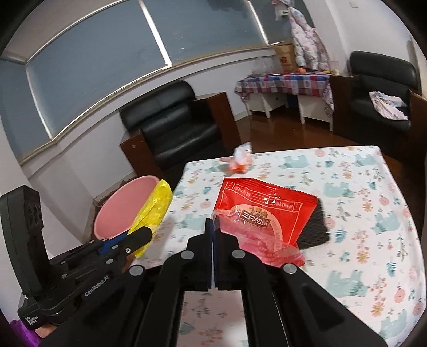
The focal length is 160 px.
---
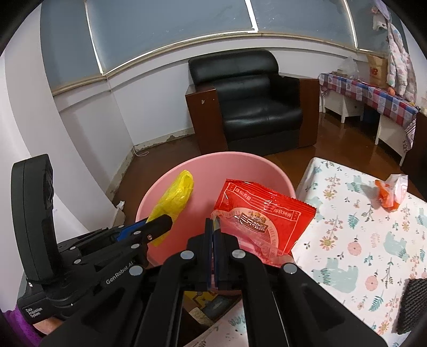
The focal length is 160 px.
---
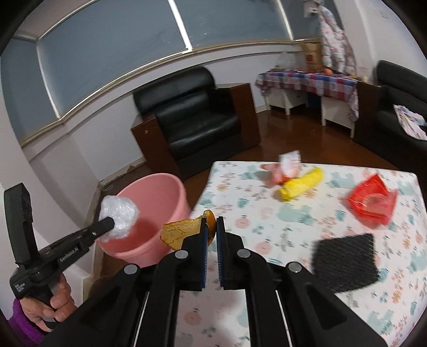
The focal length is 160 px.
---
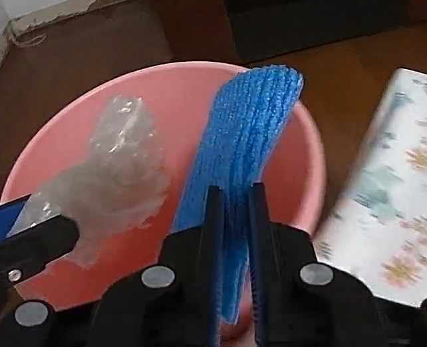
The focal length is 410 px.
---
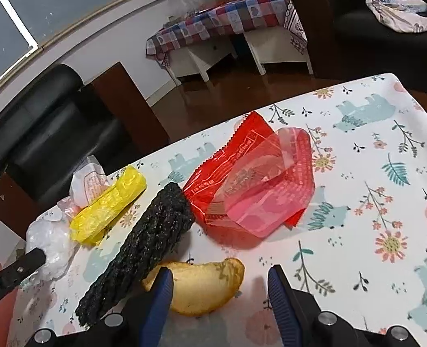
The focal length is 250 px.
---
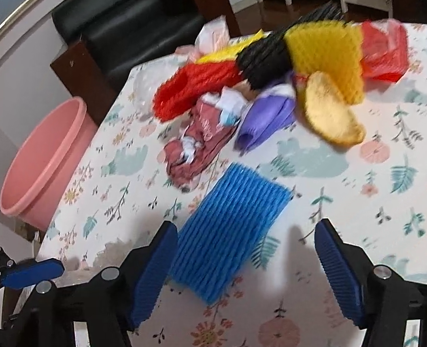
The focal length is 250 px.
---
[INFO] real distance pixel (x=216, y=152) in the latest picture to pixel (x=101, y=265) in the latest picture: 141 millimetres
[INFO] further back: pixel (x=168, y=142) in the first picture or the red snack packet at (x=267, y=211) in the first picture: Pixel (x=168, y=142) in the first picture
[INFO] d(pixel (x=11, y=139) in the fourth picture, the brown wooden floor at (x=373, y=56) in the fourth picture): 1127 millimetres
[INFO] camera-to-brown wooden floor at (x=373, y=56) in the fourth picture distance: 1067 millimetres
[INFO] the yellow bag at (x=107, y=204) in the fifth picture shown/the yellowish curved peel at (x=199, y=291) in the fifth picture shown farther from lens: The yellow bag
